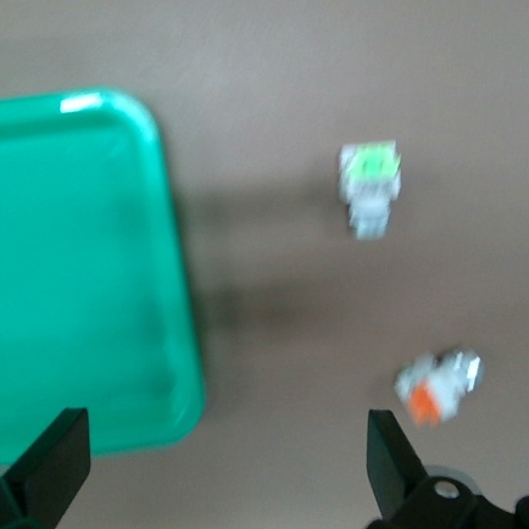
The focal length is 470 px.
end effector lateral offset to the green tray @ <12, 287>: Left by 17.8 cm.
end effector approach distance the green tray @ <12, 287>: 19.4 cm.
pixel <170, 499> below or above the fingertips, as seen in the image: Below.
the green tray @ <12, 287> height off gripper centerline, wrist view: Up by 1.1 cm.
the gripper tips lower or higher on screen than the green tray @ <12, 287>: Lower.
